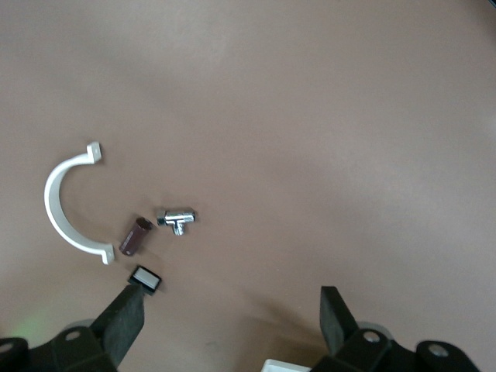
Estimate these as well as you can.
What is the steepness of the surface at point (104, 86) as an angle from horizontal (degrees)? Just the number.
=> 0
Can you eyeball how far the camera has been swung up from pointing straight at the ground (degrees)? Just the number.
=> 16
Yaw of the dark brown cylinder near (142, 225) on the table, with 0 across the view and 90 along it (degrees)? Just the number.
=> 56
